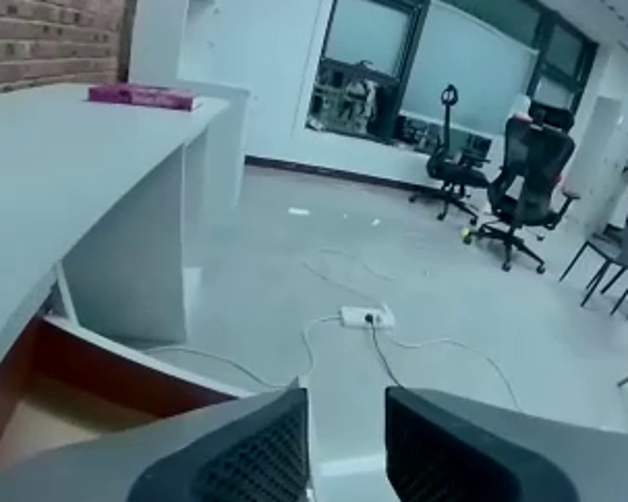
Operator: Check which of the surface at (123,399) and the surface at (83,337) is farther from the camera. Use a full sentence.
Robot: From the camera's viewpoint, the farther of the surface at (123,399) and the surface at (83,337) is the surface at (123,399).
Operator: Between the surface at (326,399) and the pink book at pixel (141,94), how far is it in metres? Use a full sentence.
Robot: The distance separating the pink book at pixel (141,94) and the surface at (326,399) is roughly 1.047m.
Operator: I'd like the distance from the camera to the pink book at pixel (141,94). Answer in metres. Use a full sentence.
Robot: The z-distance from the camera to the pink book at pixel (141,94) is 0.656m.
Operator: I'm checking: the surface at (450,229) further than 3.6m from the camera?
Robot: Nope.
